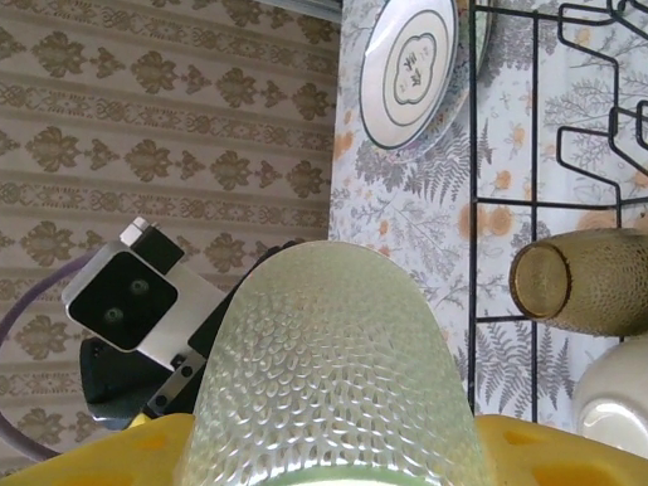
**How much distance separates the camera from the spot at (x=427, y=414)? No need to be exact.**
8 centimeters, roughly.

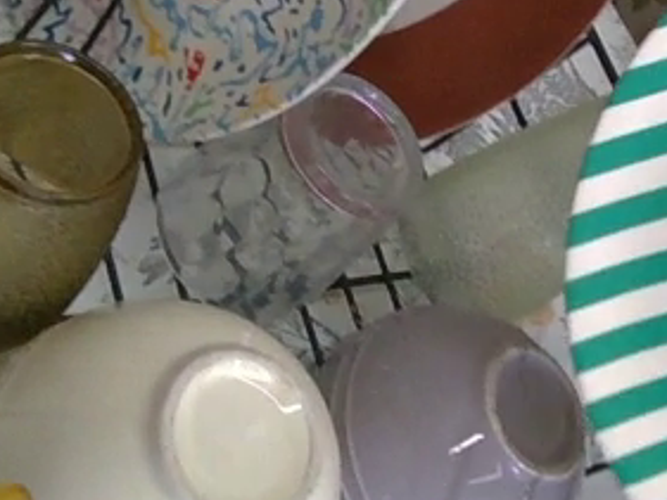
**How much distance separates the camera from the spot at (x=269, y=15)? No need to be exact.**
30 centimeters, roughly.

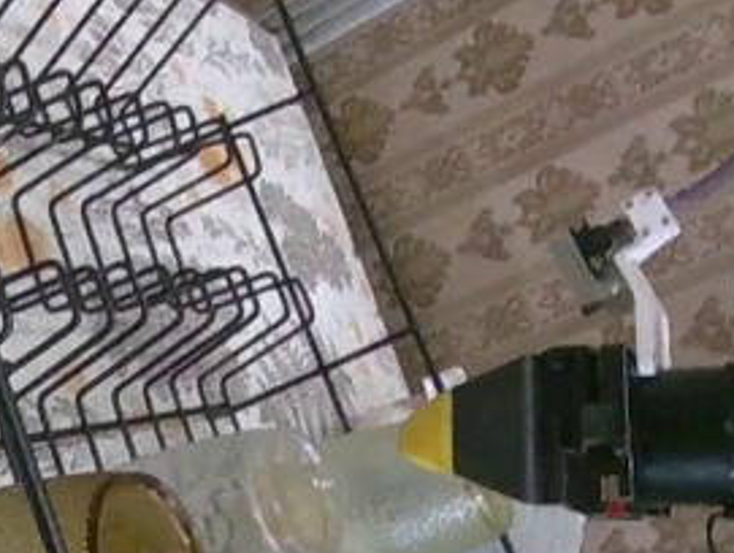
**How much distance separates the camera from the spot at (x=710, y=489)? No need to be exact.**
41 centimeters, roughly.

